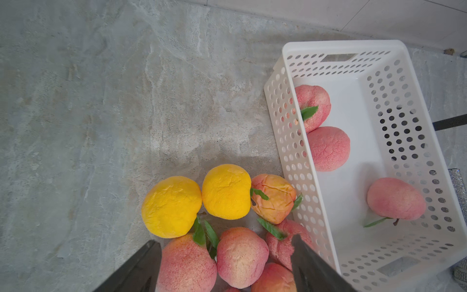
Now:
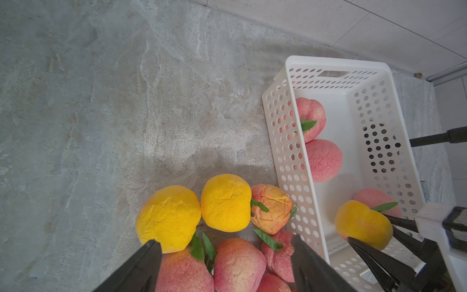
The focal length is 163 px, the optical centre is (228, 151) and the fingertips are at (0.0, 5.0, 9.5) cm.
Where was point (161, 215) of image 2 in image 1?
[162, 201]
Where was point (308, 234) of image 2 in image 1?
[313, 223]
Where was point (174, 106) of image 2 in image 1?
[177, 103]
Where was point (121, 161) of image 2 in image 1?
[130, 156]
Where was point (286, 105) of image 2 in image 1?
[286, 93]
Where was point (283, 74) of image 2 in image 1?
[281, 62]
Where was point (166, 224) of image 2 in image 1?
[166, 209]
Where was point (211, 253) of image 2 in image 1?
[214, 240]
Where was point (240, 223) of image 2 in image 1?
[239, 209]
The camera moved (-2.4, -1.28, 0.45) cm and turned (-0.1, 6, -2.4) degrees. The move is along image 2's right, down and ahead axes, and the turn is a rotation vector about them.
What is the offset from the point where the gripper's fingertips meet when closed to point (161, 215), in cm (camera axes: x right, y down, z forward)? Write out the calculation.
Same point in image 1: (162, 201)
Lens distortion: small
Without the rotation = (162, 201) rotated by (0.1, -6, 2.4) degrees = (139, 200)
Shift in x = 139 - 161 = -22 px
Pixels from centre = 139 - 228 = -89 px
Depth = (focal length · move right - pixels from centre · move ahead) / shift = (163 · (-2.4) - (-89) · 0.45) / (-22) = (-391.2 - (-40.05)) / (-22) = -351.15 / (-22) = 16.0 cm
Right of the camera ≈ -6.5 cm
Down from the camera ≈ 5.8 cm
From the fingertips = (right, down, depth) - fingertips = (-6.5, 5.8, 16.0) - (0.0, 5.0, 9.5) = (-6.5, 0.8, 6.5) cm
If I closed now, would that point be between the fingertips? no
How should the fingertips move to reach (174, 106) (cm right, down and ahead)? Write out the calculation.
Same point in image 1: (177, 103)
Lens distortion: small
Without the rotation = (177, 103) rotated by (0.1, -6, 2.4) degrees = (160, 98)
Shift in x = 160 - 174 = -14 px
Pixels from centre = 160 - 228 = -68 px
Depth = (focal length · move right - pixels from centre · move ahead) / shift = (163 · (-2.4) - (-68) · 0.45) / (-14) = (-391.2 - (-30.6)) / (-14) = -360.6 / (-14) = 25.8 cm
Right of the camera ≈ -8.4 cm
Down from the camera ≈ -6.6 cm
From the fingertips = (right, down, depth) - fingertips = (-8.4, -6.6, 25.8) - (0.0, 5.0, 9.5) = (-8.4, -11.6, 16.3) cm
If I closed now, would that point be between the fingertips? no
